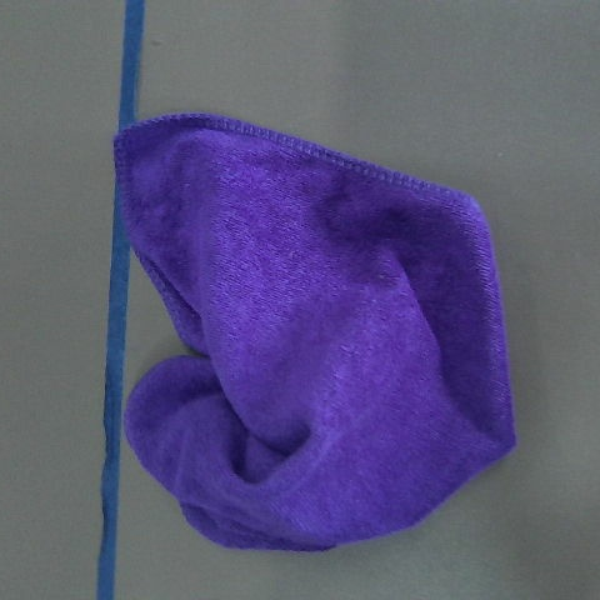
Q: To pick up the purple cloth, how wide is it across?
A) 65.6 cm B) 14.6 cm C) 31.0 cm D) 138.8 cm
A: B) 14.6 cm
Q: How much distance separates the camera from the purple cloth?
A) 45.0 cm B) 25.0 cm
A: B) 25.0 cm
